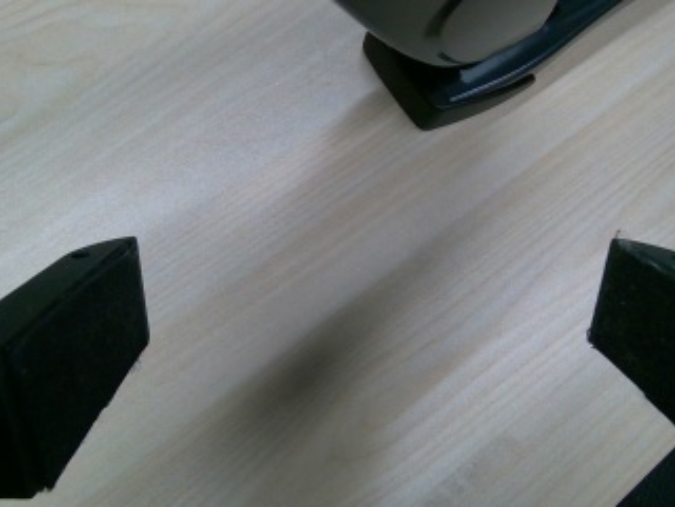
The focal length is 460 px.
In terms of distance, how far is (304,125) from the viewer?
16.7cm

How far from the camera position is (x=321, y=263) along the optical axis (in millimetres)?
157

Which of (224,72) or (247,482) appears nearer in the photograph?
(247,482)

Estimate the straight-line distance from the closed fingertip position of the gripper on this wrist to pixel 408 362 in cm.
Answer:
5.2

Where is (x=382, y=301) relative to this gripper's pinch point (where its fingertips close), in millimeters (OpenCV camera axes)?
(5, 10, 44)

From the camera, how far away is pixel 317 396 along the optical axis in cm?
14.8

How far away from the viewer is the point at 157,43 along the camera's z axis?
16.9 centimetres

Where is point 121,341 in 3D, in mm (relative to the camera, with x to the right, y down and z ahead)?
(-39, 16, 82)

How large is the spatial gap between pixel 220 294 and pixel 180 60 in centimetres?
8.9

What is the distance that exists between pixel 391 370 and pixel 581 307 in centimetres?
7.2

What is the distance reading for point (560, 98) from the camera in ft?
0.589

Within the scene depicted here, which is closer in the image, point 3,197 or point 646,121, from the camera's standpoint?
point 3,197

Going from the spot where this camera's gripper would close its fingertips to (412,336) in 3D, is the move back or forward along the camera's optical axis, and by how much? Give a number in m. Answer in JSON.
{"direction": "forward", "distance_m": 0.042}

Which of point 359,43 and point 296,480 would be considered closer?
point 296,480

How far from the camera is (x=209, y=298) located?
151 mm

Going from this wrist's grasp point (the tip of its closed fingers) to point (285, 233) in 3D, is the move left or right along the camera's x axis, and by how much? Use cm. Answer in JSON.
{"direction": "left", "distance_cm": 2.8}

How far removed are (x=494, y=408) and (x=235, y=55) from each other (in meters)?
0.156

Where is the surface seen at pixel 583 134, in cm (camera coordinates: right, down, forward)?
(9.6, -4.6, 17.7)

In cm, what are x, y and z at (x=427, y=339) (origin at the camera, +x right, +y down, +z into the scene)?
(3.0, 2.9, 15.5)

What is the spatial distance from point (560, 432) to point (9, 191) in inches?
7.96

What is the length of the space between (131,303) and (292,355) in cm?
7.2

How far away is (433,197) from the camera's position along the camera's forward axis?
166 millimetres

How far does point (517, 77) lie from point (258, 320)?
12.8 cm

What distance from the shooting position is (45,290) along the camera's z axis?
0.069 metres

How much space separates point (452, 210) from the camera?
0.543 ft
